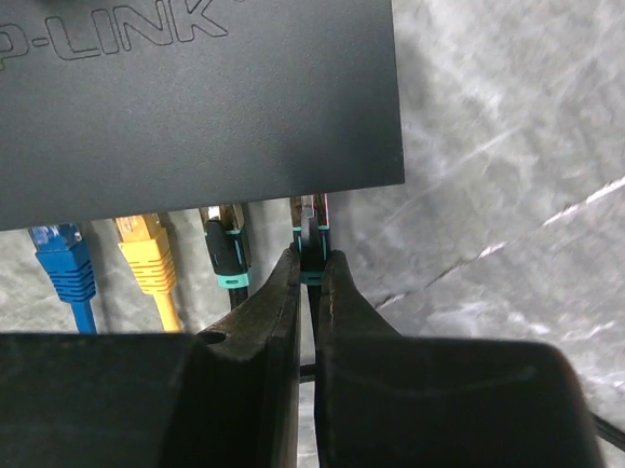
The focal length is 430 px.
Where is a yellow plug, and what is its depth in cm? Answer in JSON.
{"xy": [145, 247], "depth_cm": 13.8}
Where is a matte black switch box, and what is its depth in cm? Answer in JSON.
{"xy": [152, 80], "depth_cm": 11.0}
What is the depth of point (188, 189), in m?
0.120
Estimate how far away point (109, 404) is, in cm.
3.1
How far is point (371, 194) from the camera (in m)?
0.144
